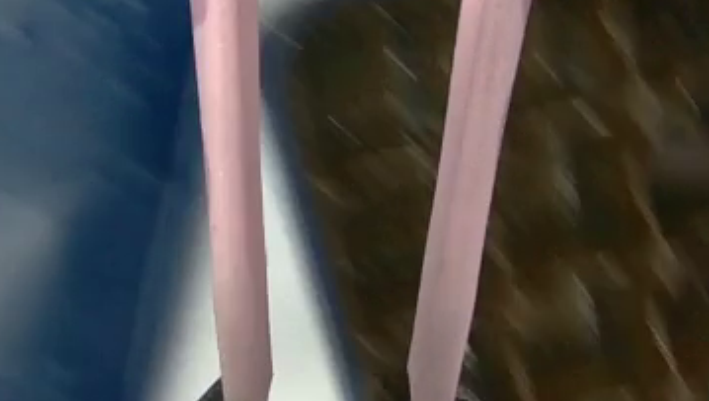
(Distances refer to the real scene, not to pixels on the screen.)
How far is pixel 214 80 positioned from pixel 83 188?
6.33 inches

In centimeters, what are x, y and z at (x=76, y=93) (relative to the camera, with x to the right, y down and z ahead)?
(-7.7, -2.9, 23.9)

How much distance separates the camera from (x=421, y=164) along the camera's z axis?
0.724 feet

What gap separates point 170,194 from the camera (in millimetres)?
249

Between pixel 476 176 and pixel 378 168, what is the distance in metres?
0.11

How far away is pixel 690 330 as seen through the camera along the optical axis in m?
0.25

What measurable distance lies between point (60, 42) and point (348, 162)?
0.09 metres

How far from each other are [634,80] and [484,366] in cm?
8.6

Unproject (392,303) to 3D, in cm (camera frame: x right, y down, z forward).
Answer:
(1.0, 2.7, 22.3)

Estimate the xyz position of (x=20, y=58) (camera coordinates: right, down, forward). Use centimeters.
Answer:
(-9.0, -3.8, 23.5)

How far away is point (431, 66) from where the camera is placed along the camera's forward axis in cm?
21.4

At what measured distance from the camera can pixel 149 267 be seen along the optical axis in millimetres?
253

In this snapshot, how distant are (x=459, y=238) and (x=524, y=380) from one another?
0.462 ft

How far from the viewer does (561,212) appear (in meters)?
0.23

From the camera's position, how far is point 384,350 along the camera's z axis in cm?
22.2

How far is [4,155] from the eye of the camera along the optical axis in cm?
23.9

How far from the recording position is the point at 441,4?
0.21m
